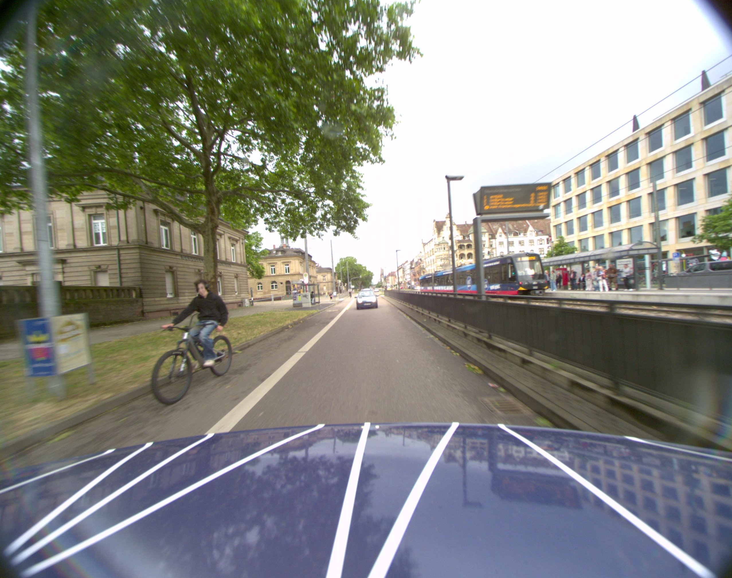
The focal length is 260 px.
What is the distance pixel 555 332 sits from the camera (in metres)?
3.47

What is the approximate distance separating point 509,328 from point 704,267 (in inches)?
1038

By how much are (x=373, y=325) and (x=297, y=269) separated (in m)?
52.6

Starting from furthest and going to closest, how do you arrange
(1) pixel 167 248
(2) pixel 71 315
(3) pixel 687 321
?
(1) pixel 167 248 > (2) pixel 71 315 > (3) pixel 687 321

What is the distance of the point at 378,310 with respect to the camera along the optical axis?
18031mm

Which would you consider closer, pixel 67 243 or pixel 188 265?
pixel 67 243

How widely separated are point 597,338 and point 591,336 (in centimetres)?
9

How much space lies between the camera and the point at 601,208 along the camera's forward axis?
3904cm

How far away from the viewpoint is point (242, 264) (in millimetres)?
32760

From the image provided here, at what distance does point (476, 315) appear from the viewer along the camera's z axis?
238 inches

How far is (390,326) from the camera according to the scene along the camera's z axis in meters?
11.1

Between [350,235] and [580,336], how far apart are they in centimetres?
1348

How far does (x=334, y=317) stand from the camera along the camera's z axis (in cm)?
1594

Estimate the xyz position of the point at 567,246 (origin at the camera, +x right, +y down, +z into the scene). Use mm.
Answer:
(29250, -6131, 37760)

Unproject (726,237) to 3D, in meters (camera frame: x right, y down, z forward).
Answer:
(28.85, -4.10, 20.68)

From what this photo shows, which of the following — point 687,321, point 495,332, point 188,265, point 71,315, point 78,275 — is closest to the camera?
point 495,332

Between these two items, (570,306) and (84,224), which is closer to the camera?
(570,306)

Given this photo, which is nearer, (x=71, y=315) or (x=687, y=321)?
(x=687, y=321)

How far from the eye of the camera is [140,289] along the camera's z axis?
59.3 ft

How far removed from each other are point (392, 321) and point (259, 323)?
6983 mm

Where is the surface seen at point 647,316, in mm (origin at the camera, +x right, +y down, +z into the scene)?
(10749, 1038, 9852)

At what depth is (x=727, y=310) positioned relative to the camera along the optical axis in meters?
9.50

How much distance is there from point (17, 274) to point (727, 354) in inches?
1289
